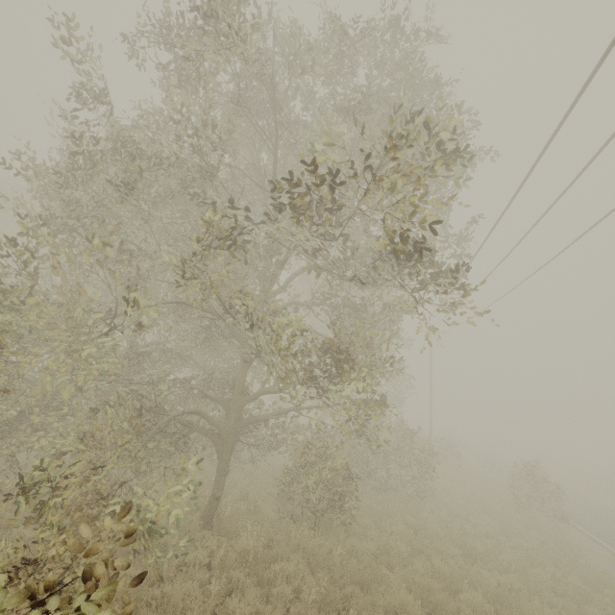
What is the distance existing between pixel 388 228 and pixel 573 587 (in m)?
13.3

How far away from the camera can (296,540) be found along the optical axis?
28.4 ft

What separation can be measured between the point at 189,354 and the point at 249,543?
5.74m

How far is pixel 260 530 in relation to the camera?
345 inches

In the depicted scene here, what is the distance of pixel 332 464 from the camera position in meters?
11.4

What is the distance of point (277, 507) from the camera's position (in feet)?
36.3

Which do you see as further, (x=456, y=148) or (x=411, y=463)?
(x=411, y=463)

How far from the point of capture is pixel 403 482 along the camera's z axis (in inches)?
650

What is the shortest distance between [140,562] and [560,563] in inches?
546

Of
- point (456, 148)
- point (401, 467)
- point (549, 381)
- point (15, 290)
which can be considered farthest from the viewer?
point (549, 381)

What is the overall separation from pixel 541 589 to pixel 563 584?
3.45ft

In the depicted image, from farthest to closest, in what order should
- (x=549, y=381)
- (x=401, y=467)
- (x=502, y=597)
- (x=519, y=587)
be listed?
(x=549, y=381), (x=401, y=467), (x=519, y=587), (x=502, y=597)

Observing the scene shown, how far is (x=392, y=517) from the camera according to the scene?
42.1 feet

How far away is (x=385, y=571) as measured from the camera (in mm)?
8320

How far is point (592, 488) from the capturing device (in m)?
30.1

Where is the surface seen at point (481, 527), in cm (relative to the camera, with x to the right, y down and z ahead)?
(736, 927, 1298)

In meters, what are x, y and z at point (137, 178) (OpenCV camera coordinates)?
(-3.50, -2.67, 6.35)

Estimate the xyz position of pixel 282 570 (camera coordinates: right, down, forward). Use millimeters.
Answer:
(-614, 6580, 7699)

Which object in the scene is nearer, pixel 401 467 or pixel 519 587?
pixel 519 587

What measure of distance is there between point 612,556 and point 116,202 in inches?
910

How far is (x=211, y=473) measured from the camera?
41.4 ft
